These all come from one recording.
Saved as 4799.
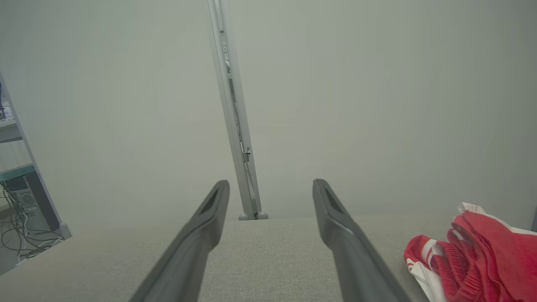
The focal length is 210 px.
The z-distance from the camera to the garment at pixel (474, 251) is 21.3 cm.
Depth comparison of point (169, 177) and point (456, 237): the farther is point (169, 177).
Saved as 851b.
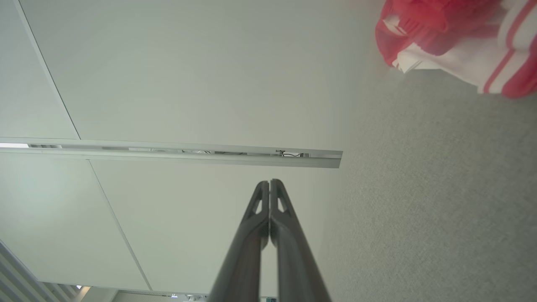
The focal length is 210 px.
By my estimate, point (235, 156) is 75.4 cm from the camera.
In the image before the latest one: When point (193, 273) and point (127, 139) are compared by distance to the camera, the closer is point (193, 273).
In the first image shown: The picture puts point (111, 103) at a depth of 75.8 cm.
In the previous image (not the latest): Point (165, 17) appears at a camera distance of 64.0 cm.
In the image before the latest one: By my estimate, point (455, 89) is 55.8 cm from the camera.
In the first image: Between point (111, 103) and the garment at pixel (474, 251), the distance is 102.8 cm.
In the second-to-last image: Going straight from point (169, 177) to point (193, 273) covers 82.7 cm.
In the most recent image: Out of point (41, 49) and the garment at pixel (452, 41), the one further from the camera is point (41, 49).
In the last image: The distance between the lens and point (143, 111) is 67.9 cm.
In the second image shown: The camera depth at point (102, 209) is 89.2 cm.
